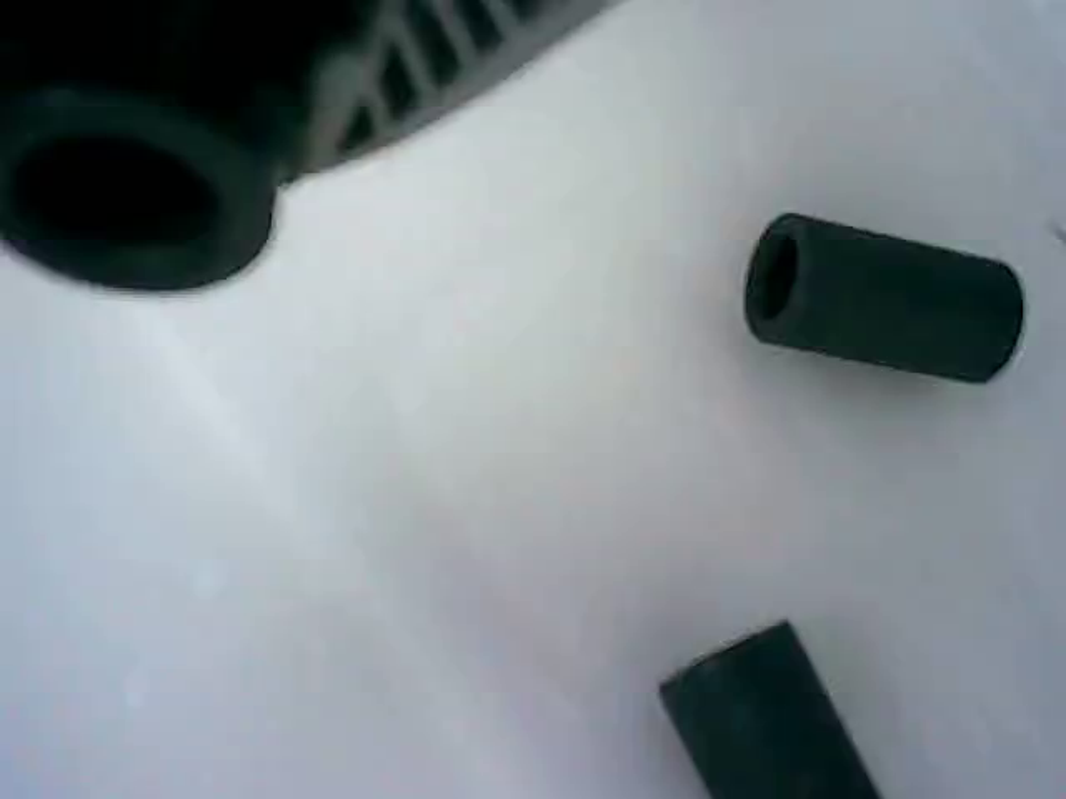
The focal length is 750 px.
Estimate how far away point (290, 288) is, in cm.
10.1
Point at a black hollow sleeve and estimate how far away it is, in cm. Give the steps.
Location: (835, 290)
Edge pixels: (871, 362), (898, 240)
Apparent span = √((898 − 871)² + (362 − 240)²) = 125 px
Physical span ≈ 1.8 cm
Depth = focal length × physical span / apparent span = 750 × 1.8 / 125 = 10.8 cm
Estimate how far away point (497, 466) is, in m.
0.105
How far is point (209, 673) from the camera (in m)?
0.090
